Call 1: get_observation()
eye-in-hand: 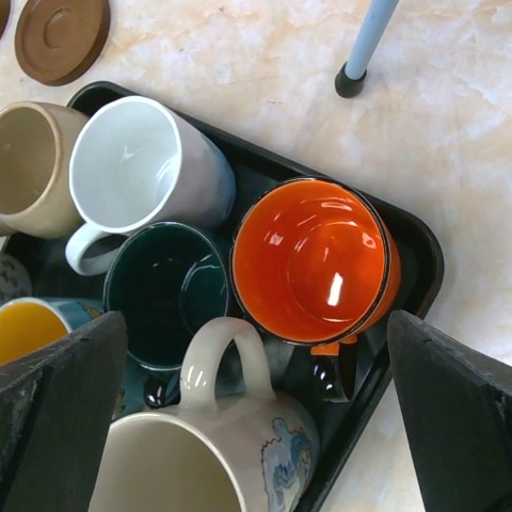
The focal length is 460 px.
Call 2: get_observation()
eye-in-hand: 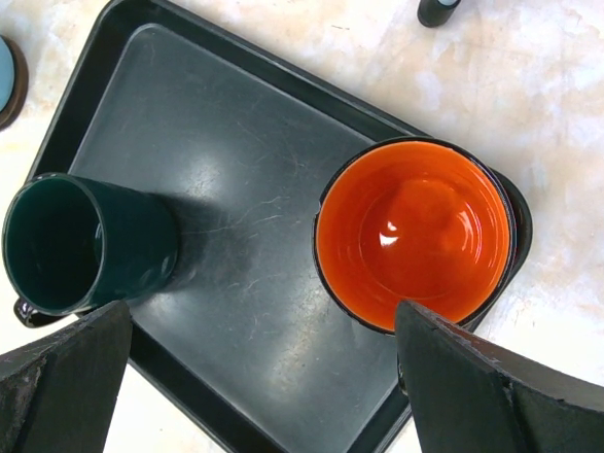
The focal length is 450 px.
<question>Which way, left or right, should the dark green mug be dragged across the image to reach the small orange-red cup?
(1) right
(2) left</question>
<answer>(1) right</answer>
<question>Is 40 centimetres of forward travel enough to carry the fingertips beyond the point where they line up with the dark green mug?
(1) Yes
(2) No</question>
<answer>(1) Yes</answer>
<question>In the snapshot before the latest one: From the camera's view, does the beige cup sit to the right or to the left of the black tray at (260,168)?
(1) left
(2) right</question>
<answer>(1) left</answer>
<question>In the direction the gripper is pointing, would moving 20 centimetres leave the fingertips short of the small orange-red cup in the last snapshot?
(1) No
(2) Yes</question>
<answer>(1) No</answer>
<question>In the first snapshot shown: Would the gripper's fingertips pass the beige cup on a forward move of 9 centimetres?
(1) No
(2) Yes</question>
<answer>(1) No</answer>
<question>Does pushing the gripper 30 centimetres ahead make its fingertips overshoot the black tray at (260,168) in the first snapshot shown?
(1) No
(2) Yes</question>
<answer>(2) Yes</answer>
